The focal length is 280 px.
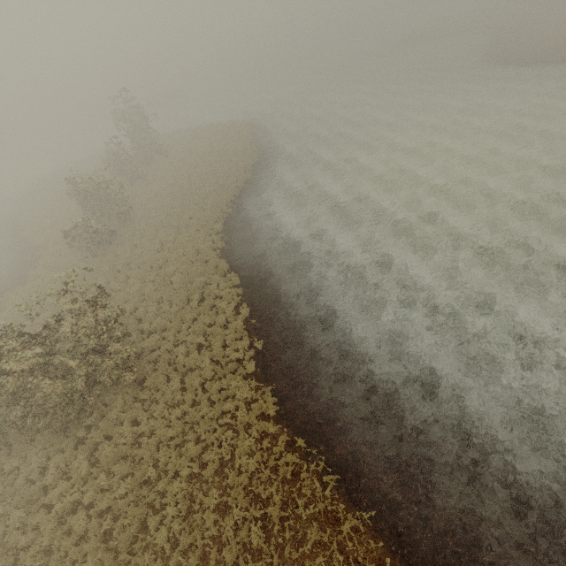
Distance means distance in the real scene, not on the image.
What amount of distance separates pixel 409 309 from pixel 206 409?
34.1 feet

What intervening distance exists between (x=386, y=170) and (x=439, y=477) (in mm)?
22138

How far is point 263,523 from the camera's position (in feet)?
29.8

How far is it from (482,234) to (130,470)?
20.8 metres

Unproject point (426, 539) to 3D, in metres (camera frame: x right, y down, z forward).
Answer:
(4.13, 7.35, 8.12)

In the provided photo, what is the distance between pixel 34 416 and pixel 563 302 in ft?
73.8

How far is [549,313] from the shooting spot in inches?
485

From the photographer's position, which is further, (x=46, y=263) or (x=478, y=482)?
(x=46, y=263)

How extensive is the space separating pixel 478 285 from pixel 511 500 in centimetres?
901

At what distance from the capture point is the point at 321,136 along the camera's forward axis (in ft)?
105

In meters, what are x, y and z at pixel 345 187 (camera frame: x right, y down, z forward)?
(5.12, -7.80, 23.22)

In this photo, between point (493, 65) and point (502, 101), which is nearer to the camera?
point (502, 101)

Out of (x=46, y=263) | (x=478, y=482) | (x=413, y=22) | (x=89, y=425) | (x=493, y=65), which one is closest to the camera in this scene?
(x=478, y=482)

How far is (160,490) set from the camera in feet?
33.3

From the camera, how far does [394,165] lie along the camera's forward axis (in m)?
24.4

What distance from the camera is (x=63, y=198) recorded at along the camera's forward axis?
109 ft

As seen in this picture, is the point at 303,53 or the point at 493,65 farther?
the point at 303,53

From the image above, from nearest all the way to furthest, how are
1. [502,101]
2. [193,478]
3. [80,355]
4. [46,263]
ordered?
[193,478]
[80,355]
[46,263]
[502,101]
